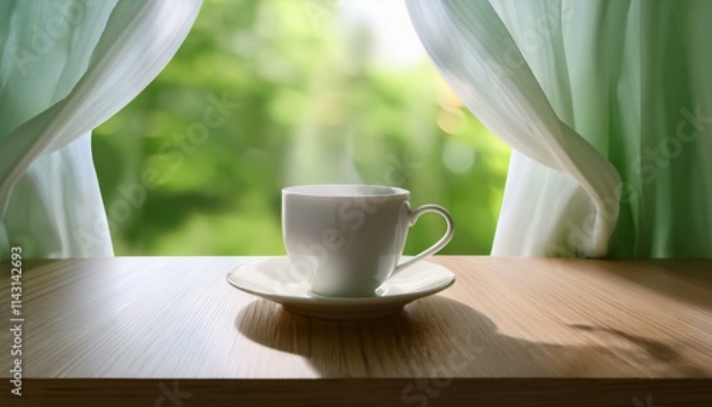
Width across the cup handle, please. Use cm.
3 cm.

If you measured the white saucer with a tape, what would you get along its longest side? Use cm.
14 cm.

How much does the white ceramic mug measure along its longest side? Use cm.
11 cm.

